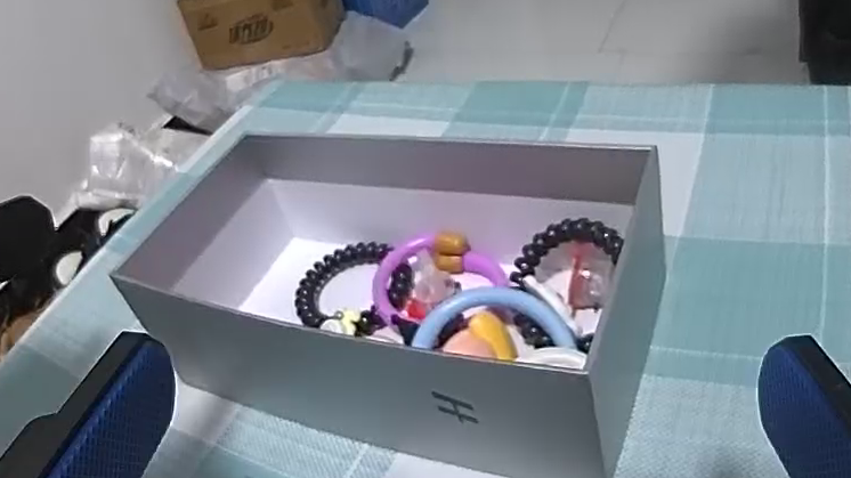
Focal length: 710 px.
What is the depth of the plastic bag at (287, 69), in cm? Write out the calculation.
Actual span ≈ 49.1 cm
Edges: (161, 107), (405, 35)
Apparent span = √((405 − 161)² + (107 − 35)²) = 254 px
Depth = focal length × actual span ÷ apparent span = 710 × 49.1 ÷ 254 = 137.2 cm
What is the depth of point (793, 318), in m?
0.23
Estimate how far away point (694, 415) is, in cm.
20.8
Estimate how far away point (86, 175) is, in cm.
111.1
